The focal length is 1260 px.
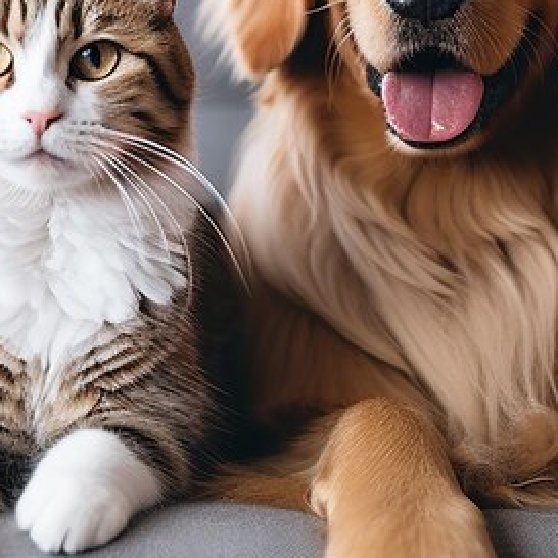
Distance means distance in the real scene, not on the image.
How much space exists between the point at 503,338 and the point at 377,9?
34cm

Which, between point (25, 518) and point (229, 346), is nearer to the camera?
point (25, 518)

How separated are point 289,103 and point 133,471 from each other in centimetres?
45

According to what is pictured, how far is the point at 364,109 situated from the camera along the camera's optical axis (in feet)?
3.97

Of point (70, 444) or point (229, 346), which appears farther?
point (229, 346)

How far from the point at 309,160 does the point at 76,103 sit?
34 centimetres

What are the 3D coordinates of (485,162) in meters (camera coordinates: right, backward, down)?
(0.20, -1.19, -0.11)

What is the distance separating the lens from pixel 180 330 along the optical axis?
3.54 ft

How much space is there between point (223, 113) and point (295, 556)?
3.10 ft

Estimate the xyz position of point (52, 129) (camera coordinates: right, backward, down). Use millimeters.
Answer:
(-172, -949, -113)

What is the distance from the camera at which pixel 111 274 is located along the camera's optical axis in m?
1.03

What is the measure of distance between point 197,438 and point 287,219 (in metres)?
0.27

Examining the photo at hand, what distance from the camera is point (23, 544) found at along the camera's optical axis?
890mm

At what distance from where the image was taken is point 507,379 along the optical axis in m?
1.18

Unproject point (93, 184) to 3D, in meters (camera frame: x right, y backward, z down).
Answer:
(-0.15, -1.02, -0.08)

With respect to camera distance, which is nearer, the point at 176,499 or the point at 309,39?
the point at 176,499

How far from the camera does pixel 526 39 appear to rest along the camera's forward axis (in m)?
1.12

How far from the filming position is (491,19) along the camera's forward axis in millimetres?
1055

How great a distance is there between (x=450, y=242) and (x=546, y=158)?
122 millimetres

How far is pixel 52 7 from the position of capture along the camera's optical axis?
97cm

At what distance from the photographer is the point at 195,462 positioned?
1.08 meters
